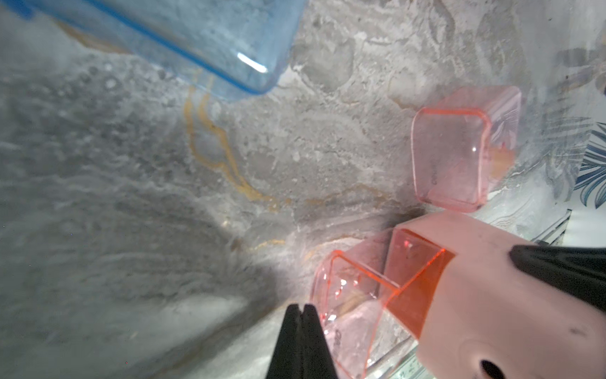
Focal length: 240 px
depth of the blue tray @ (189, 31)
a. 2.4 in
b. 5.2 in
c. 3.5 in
a. 2.4 in
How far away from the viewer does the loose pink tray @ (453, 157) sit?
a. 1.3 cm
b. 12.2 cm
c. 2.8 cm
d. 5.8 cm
b. 12.2 cm
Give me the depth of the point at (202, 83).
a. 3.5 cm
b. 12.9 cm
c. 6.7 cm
c. 6.7 cm
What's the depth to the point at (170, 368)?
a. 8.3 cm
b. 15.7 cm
a. 8.3 cm
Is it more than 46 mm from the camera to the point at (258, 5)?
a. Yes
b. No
a. Yes
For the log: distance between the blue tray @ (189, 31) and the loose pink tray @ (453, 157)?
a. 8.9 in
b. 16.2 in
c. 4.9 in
c. 4.9 in
